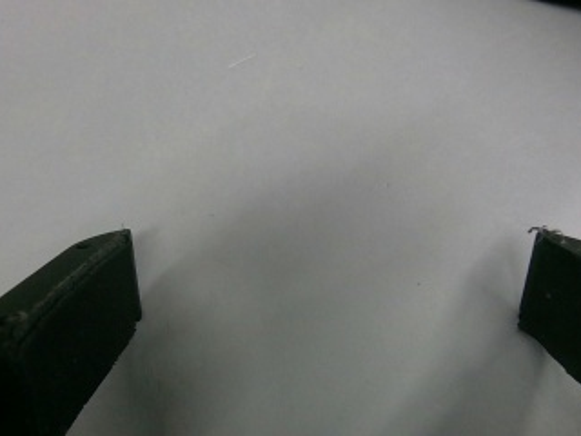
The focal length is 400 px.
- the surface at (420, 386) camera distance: 9.6cm.
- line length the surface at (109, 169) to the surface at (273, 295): 6.5cm.
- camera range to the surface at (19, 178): 12.0cm.
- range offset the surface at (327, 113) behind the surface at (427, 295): 2.5cm.
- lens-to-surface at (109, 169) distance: 12.2cm.
